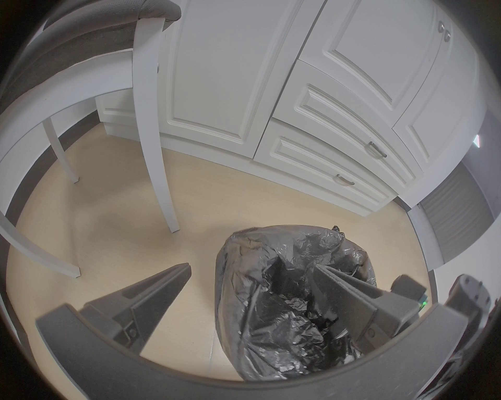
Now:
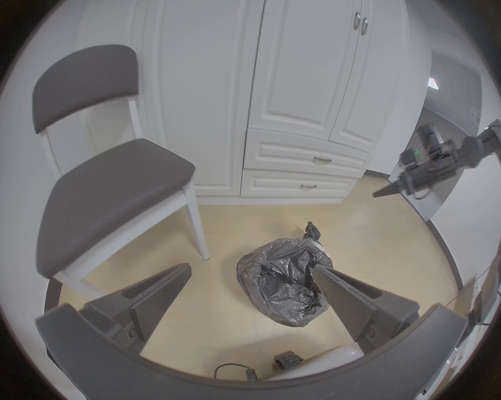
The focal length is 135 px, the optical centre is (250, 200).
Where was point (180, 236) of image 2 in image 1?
[153, 187]
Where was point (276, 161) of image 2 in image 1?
[321, 124]
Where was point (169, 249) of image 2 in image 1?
[132, 199]
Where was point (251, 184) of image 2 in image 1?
[274, 147]
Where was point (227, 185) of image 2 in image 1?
[240, 138]
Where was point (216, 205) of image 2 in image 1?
[217, 164]
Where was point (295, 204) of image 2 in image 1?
[317, 198]
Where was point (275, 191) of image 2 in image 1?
[302, 169]
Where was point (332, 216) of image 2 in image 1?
[354, 229]
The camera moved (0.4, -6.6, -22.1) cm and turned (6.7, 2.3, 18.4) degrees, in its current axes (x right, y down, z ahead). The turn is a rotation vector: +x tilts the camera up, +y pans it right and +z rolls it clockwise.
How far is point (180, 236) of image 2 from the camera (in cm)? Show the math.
In image 1: (153, 187)
Lens distortion: too large to triangulate
Depth ~ 60.7 cm
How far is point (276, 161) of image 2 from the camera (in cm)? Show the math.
In image 1: (321, 124)
Lens distortion: too large to triangulate
Depth ~ 61.4 cm
